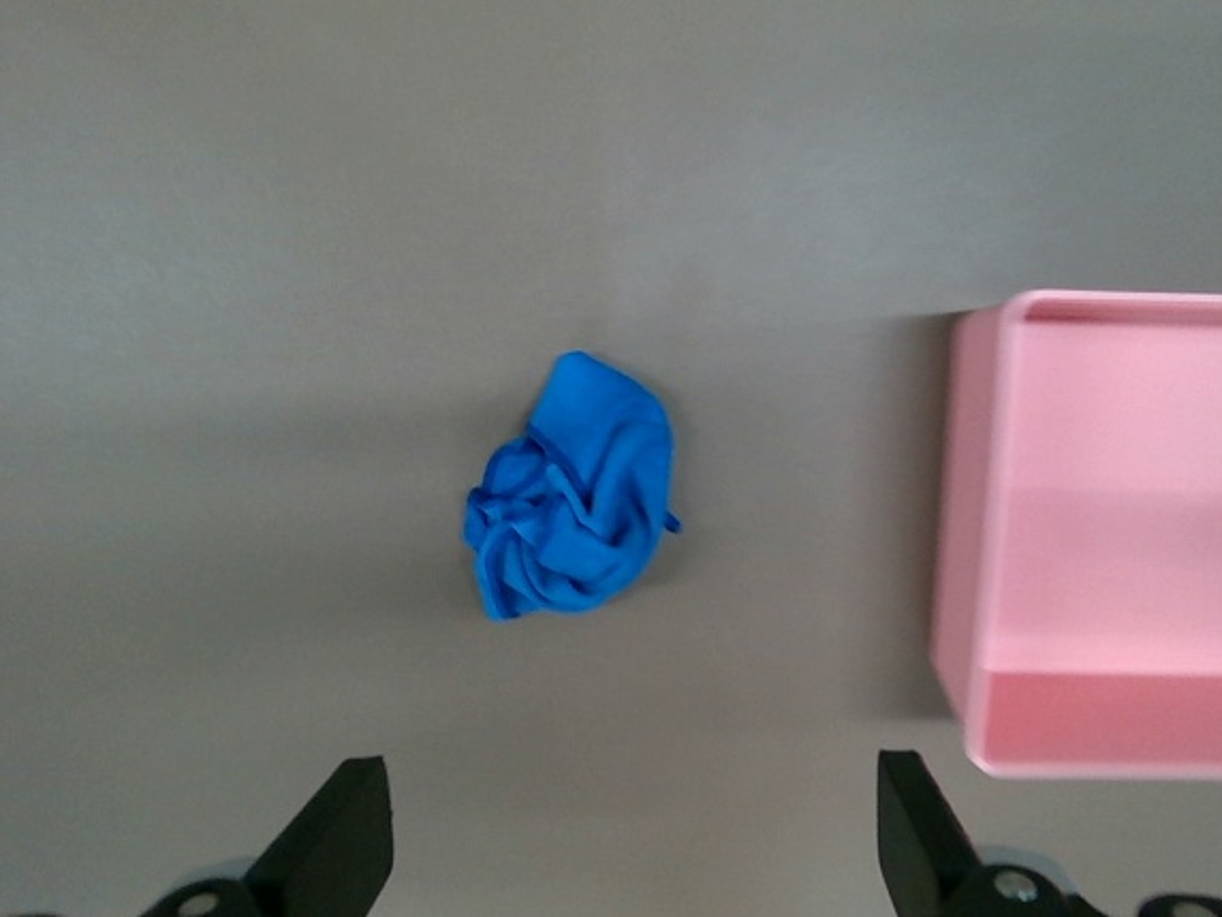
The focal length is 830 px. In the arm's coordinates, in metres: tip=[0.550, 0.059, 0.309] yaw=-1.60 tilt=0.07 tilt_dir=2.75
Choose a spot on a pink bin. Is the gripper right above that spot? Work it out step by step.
Pink bin: pixel (1150, 597)
Going straight down, the gripper lands at: (677, 471)
Gap right in the image ≈ 0.280 m
Gap up in the image ≈ -0.079 m
Image right, in the arm's axes = (cos(yaw), sin(yaw)) = (cos(-1.60), sin(-1.60)) = (-0.029, -1.000)
Image up, in the arm's axes = (-sin(yaw), cos(yaw)) = (1.000, -0.029)
Move = gap right × image right + gap up × image up = 0.280 × (-0.029, -1.000) + (-0.079) × (1.000, -0.029) = (-0.087, -0.278) m
Target = tip + move = (0.550, 0.059) + (-0.087, -0.278) = (0.463, -0.219) m
Distance to move = √((-0.087)² + (-0.278)²) = 0.291 m
Lined up (within 0.02 m)? 0.291 ≥ 0.02, so no
